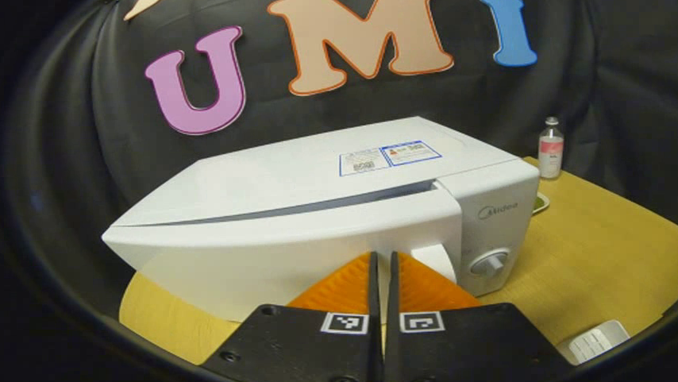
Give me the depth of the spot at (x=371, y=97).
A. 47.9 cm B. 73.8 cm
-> A.
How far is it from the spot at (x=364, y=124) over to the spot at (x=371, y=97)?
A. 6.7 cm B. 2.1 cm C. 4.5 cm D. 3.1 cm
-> A.
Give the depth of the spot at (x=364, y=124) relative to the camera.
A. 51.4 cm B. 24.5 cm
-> A.
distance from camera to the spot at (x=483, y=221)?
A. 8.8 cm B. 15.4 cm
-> B.
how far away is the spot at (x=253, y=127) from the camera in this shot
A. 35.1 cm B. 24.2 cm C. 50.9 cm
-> C.
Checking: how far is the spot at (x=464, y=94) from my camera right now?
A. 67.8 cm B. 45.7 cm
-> B.
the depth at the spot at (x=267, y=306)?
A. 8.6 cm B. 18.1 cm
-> A.
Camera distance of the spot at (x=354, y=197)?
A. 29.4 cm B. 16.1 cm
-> B.
